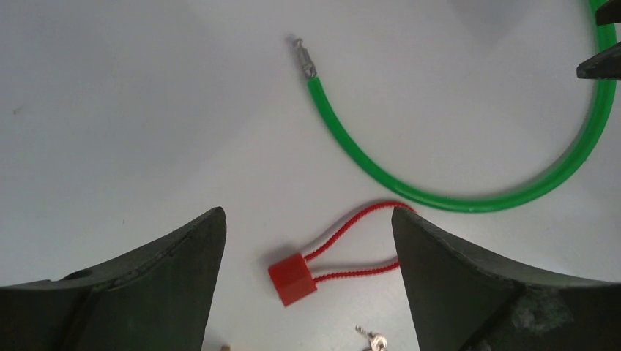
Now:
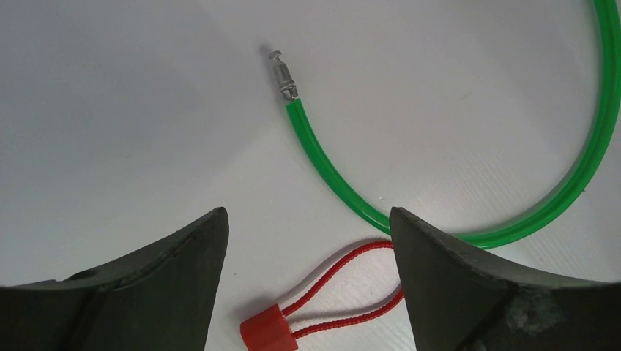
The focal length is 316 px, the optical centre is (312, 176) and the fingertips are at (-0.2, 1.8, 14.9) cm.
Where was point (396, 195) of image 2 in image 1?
[406, 160]
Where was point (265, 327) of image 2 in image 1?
[289, 271]
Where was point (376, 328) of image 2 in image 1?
[387, 282]
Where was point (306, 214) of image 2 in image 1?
[327, 174]
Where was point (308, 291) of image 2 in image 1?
[326, 242]
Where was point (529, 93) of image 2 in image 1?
[525, 76]
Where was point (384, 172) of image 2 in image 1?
[395, 140]
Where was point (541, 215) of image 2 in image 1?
[542, 183]
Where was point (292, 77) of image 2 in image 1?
[312, 59]
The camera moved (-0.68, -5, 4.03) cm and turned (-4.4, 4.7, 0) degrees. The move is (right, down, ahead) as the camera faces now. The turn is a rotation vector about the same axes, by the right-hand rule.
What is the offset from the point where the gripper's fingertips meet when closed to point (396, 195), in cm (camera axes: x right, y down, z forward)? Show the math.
Match in image 1: (406, 160)
Lens distortion: small
Without the rotation = (406, 160) rotated by (4.4, -4.7, 0) degrees = (379, 136)
Parallax in y = 136 - 195 = -59 px
Pixels from centre = 136 - 176 = -40 px
Depth = (focal length · move down - pixels from centre · move ahead) / parallax = (316 · (-5) - (-40) · 4.03) / (-59) = (-1580 - (-161.2)) / (-59) = -1418.8 / (-59) = 24.0 cm
Right of the camera = (x - centre x) · depth / focal length = (396 - 312) · 24.0 / 316 = 6.4 cm
Down from the camera = (y - centre y) · depth / focal length = (195 - 176) · 24.0 / 316 = 1.4 cm
Offset = (right, down, depth) - fingertips = (6.4, 1.4, 24.0) - (-0.2, 1.8, 14.9) = (6.6, -0.4, 9.1) cm
Between the fingers? no
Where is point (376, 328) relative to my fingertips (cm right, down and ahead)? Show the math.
Match in image 1: (387, 282)
Lens distortion: small
Without the rotation = (387, 282) rotated by (4.4, -4.7, 0) degrees = (359, 254)
Parallax in y = 254 - 328 = -74 px
Pixels from centre = 254 - 176 = 78 px
Depth = (focal length · move down - pixels from centre · move ahead) / parallax = (316 · (-5) - 78 · 4.03) / (-74) = (-1580 - 314.34) / (-74) = -1894.34 / (-74) = 25.6 cm
Right of the camera ≈ 5.3 cm
Down from the camera ≈ 12.4 cm
Offset = (right, down, depth) - fingertips = (5.3, 12.4, 25.6) - (-0.2, 1.8, 14.9) = (5.5, 10.6, 10.7) cm
Between the fingers? no
